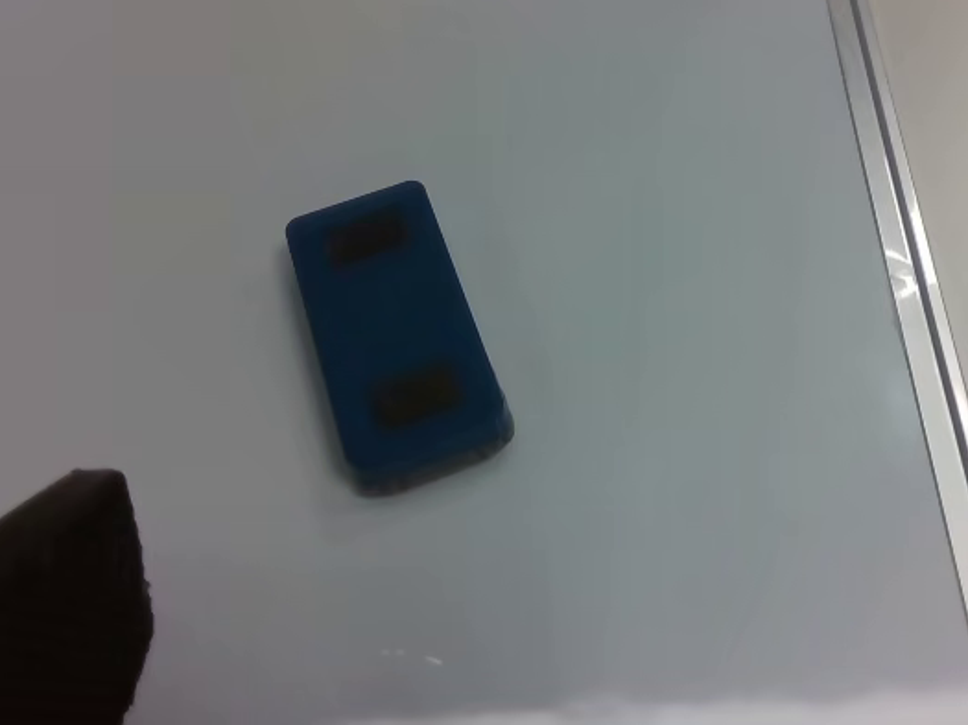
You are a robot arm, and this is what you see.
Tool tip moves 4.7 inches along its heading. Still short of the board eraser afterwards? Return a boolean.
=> True
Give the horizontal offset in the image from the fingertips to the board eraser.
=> Left by 2.7 inches.
